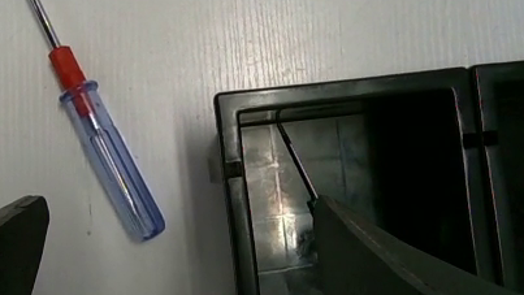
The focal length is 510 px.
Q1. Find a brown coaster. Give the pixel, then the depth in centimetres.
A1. This photo doesn't show any brown coaster.

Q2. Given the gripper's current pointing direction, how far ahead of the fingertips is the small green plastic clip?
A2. There isn't a small green plastic clip in this view.

